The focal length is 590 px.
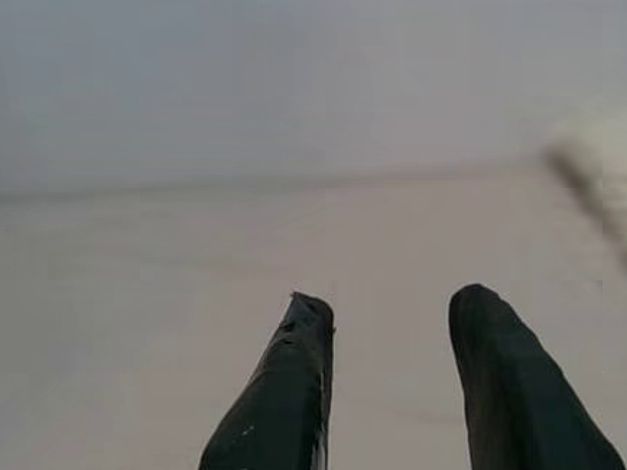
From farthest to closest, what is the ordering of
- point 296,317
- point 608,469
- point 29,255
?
1. point 29,255
2. point 296,317
3. point 608,469

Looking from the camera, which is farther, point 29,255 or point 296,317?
point 29,255

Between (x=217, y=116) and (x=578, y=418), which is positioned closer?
(x=578, y=418)

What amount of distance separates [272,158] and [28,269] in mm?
372

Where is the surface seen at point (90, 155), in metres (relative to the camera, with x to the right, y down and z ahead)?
(-0.328, -0.116, 0.879)

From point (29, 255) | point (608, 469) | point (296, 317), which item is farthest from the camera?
point (29, 255)

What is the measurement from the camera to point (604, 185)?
0.793m

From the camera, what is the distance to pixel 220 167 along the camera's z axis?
0.903 metres

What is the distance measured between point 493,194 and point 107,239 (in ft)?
1.820

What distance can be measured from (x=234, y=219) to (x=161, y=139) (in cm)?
16.4

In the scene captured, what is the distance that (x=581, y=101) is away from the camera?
0.891 meters

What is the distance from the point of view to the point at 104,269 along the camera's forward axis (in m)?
0.776

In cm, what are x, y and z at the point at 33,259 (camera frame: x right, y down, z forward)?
(-37.6, 3.4, 80.0)

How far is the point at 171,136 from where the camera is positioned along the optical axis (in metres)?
0.872

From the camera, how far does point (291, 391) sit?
7.3 centimetres

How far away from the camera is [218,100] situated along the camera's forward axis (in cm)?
84.9

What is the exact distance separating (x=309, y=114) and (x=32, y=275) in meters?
0.438

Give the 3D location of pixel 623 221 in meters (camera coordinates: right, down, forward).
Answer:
(0.401, -0.017, 0.751)

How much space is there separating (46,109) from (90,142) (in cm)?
7.1

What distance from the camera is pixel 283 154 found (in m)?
0.898

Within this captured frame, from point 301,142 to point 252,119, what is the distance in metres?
0.080

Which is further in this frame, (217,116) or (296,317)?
(217,116)

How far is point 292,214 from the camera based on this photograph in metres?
0.846
